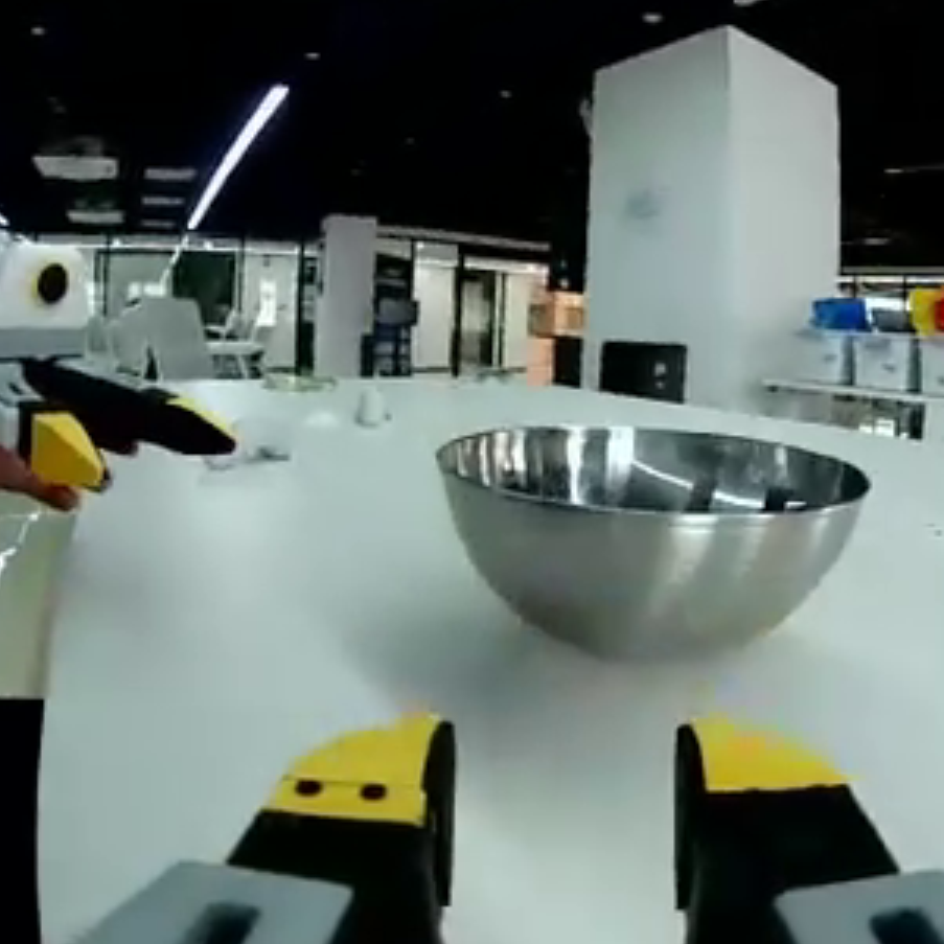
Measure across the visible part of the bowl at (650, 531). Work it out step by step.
Physical span ≈ 15.1 cm
Edge pixels: (463, 539), (842, 551)
Span in pixels = √((842 - 463)² + (551 - 539)²) = 379 px
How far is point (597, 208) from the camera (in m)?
3.726
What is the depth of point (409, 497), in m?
0.578
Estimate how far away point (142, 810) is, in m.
0.148
